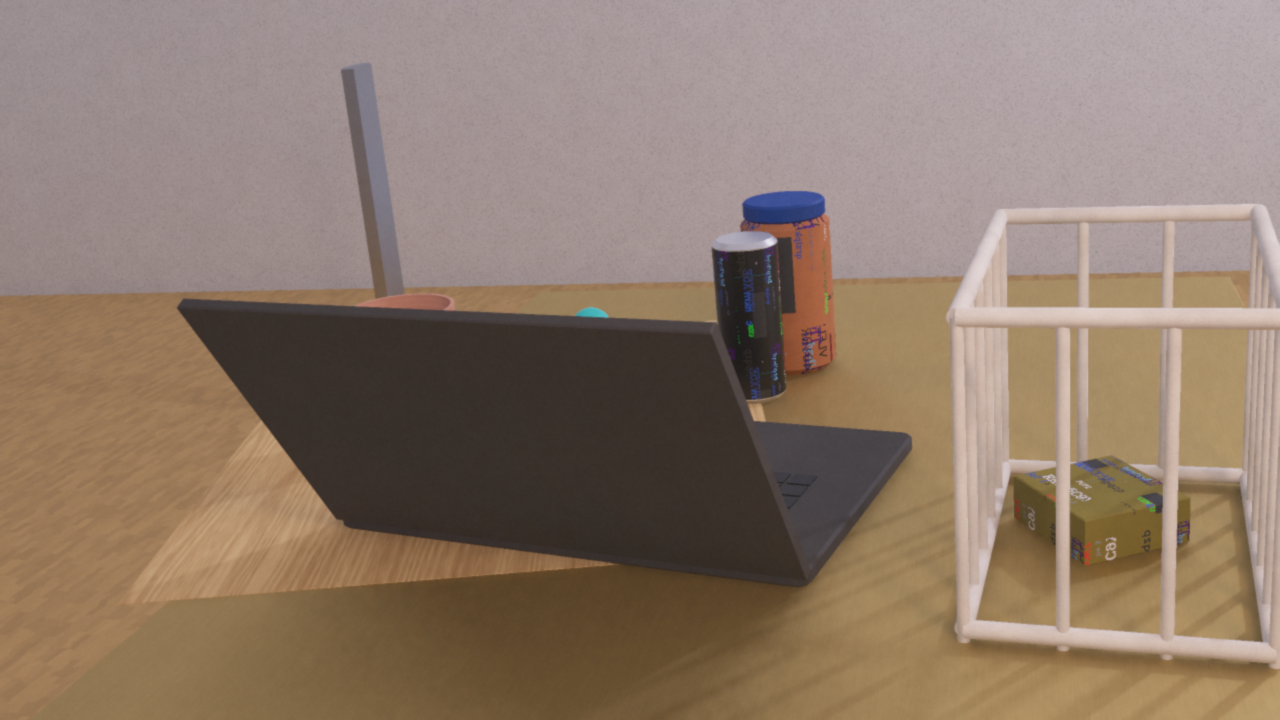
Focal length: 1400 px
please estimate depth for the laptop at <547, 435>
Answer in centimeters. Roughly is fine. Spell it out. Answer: seventy-nine centimetres
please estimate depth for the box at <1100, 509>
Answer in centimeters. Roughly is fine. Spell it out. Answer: eighty-two centimetres
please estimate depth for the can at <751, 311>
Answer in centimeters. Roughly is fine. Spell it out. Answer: one hundred twelve centimetres
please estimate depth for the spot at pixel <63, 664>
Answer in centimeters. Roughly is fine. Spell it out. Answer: two hundred thirty-two centimetres
